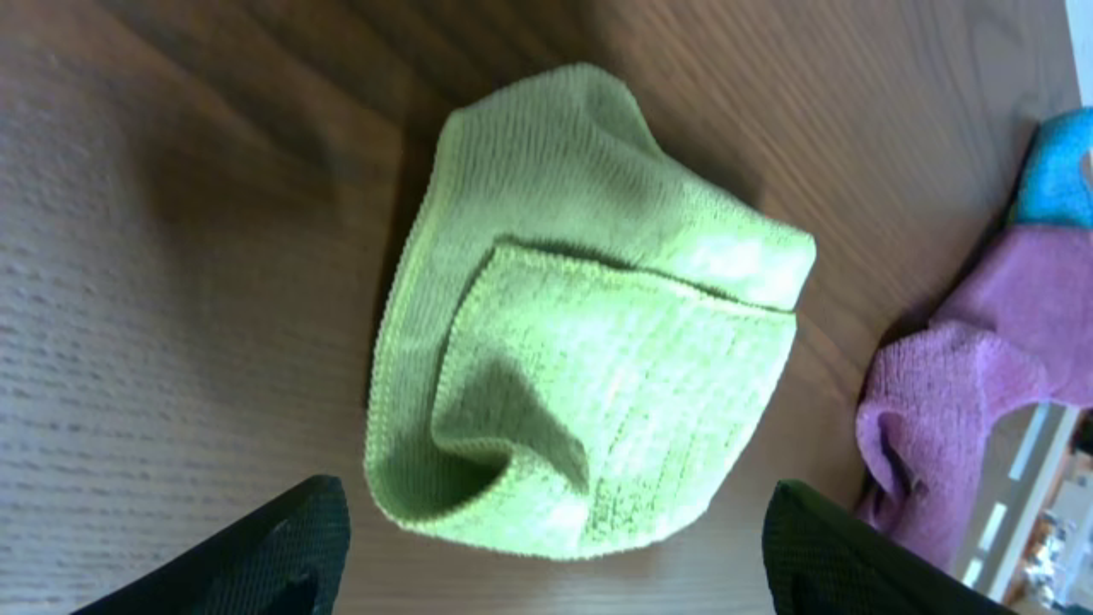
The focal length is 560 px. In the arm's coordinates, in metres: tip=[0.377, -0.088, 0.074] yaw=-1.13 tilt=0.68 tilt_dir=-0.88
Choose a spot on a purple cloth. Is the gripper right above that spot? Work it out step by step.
Purple cloth: at (999, 357)
Where the gripper would land: (385, 373)
Gap right in the image ~ 0.417 m
Gap up in the image ~ -0.082 m (as if seen from straight overhead; perspective puts the point's pixel above the landing spot)
Image right, in the arm's axes = (cos(yaw), sin(yaw)) = (cos(-1.13), sin(-1.13)) = (0.427, -0.904)
Image up, in the arm's axes = (-sin(yaw), cos(yaw)) = (0.904, 0.427)
Move = gap right * image right + gap up * image up = 0.417 * (0.427, -0.904) + (-0.082) * (0.904, 0.427) = (0.104, -0.412) m
Goal = tip + move = (0.377, -0.088) + (0.104, -0.412) = (0.481, -0.500) m
Distance to move = sqrt(0.104**2 + (-0.412)**2) = 0.425 m
Lined up (within 0.02 m)? 0.425 >= 0.02, so no
